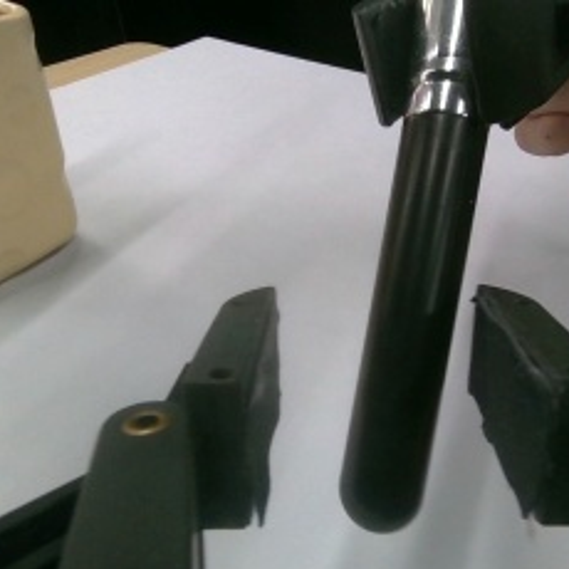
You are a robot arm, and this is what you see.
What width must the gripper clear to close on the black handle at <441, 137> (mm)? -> about 15 millimetres
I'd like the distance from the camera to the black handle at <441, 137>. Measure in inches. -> about 3.7 inches
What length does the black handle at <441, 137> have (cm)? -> about 7.8 centimetres
